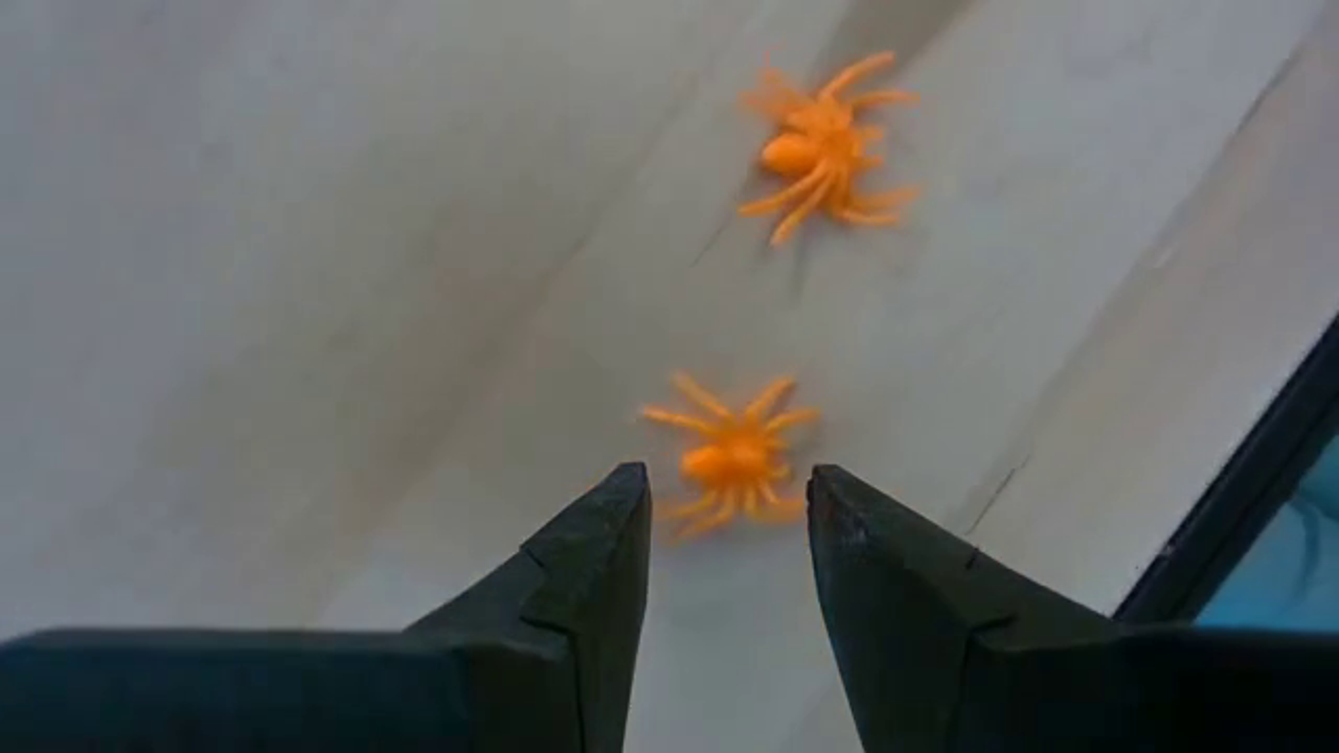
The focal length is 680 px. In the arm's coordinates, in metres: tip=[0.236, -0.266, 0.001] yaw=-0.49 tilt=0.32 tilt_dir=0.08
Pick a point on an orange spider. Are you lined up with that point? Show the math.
Orange spider: pixel (733, 454)
Spot straight below the gripper: (720, 484)
Offset right in the image ≈ 0.003 m
Offset up in the image ≈ 0.006 m
Image right, in the arm's axes = (cos(yaw), sin(yaw)) = (cos(-0.49), sin(-0.49)) = (0.882, -0.471)
Image up, in the arm's axes = (-sin(yaw), cos(yaw)) = (0.471, 0.882)
Move = offset right · image right + offset up · image up = 0.003 · (0.882, -0.471) + 0.006 · (0.471, 0.882) = (0.005, 0.004) m
New position = tip + move = (0.236, -0.266) + (0.005, 0.004) = (0.241, -0.262) m
Distance to move = √(0.005² + 0.004²) = 0.006 m
Lined up (within 0.02 m)? 0.006 < 0.02, so yes
